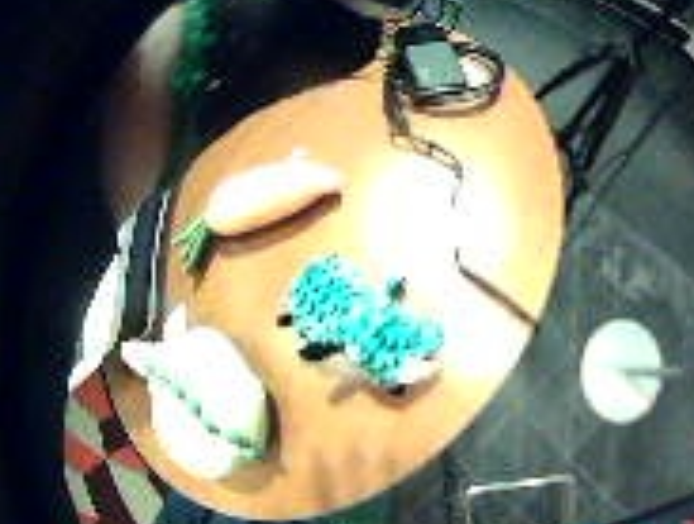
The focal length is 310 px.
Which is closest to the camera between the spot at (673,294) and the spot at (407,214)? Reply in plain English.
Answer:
Comparing how far the spot at (673,294) and the spot at (407,214) are from the camera, the nearer is the spot at (407,214).
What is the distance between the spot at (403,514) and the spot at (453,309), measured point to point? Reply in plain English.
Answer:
The vector from the spot at (403,514) to the spot at (453,309) has a length of 138.5 centimetres.
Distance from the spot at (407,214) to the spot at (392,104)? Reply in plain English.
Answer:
The distance of the spot at (392,104) from the spot at (407,214) is about 15.9 centimetres.
